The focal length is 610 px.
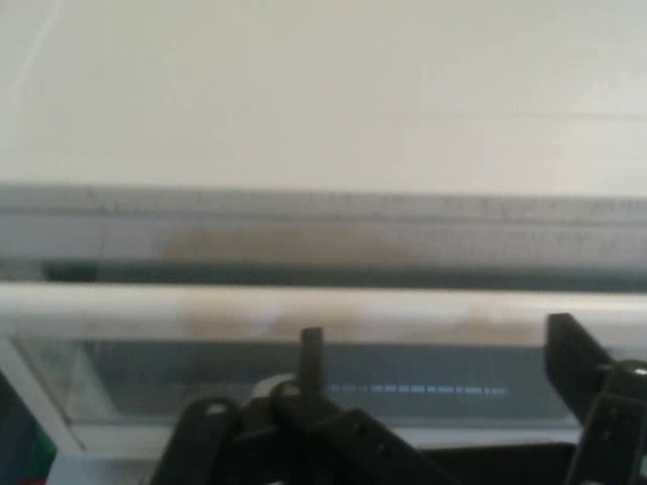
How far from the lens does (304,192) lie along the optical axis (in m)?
0.254

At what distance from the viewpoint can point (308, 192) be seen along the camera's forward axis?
10.00 inches
